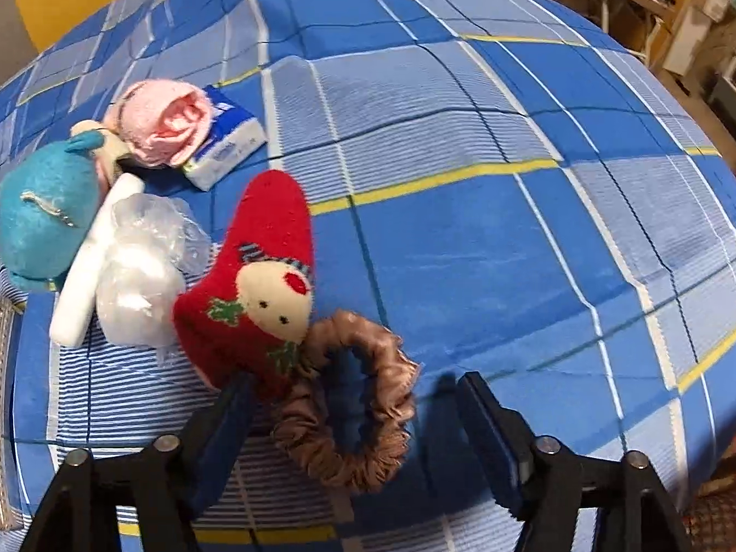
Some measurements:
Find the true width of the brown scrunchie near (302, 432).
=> 1.8 in.
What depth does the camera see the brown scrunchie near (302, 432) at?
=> 4.7 in.
